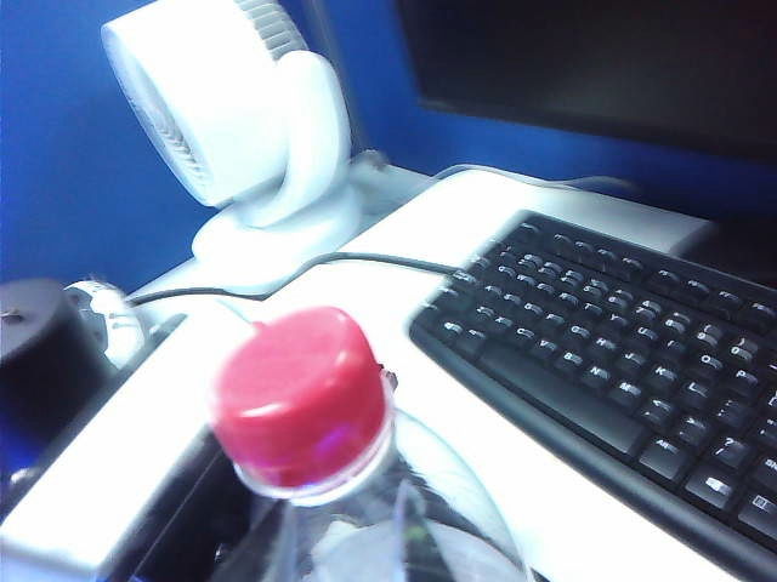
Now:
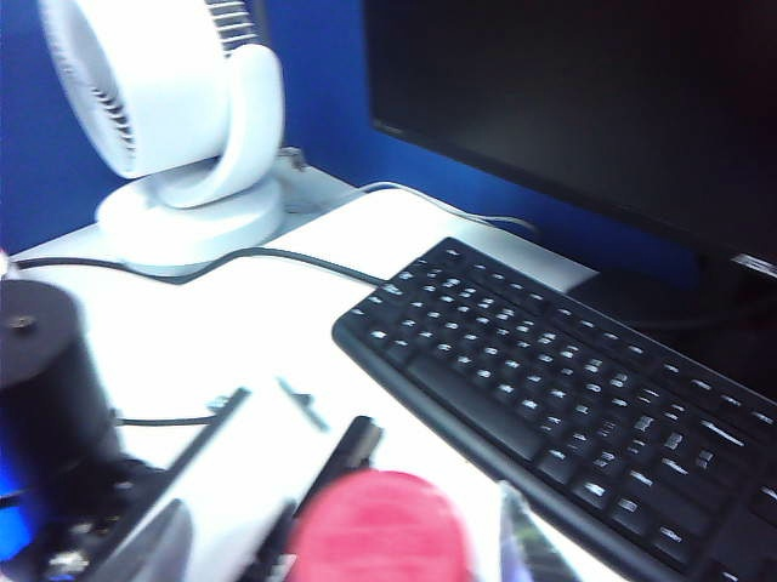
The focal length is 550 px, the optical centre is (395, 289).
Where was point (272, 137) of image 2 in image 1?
[334, 142]
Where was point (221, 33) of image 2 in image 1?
[267, 44]
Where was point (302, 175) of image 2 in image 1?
[382, 175]
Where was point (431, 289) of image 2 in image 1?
[505, 269]
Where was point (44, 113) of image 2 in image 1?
[136, 159]
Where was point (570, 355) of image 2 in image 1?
[674, 324]
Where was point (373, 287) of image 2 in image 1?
[444, 277]
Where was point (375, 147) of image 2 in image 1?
[447, 131]
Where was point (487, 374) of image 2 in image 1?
[572, 356]
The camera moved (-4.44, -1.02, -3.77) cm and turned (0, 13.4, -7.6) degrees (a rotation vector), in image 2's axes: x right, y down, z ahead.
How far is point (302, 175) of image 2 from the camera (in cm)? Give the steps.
Same point in image 1: (382, 175)
Lens distortion: small
With the camera's turn undone = (382, 175) rotated by (0, -13.4, 7.6) degrees = (267, 162)
Disparity in x = 267 - 302 = -35 px
Pixels from centre = 267 - 395 = -128 px
Depth = (focal length × move right - pixels from centre × move ahead) / disparity = (550 × (-4.44) - (-128) × (-3.77)) / (-35) = (-2442 - 482.56) / (-35) = -2924.56 / (-35) = 83.6 cm
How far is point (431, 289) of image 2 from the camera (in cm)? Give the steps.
Same point in image 1: (505, 269)
Lens distortion: small
With the camera's turn undone = (505, 269) rotated by (0, -13.4, 7.6) degrees = (377, 275)
Disparity in x = 377 - 431 = -54 px
Pixels from centre = 377 - 395 = -18 px
Depth = (focal length × move right - pixels from centre × move ahead) / disparity = (550 × (-4.44) - (-18) × (-3.77)) / (-54) = (-2442 - 67.86) / (-54) = -2509.86 / (-54) = 46.5 cm
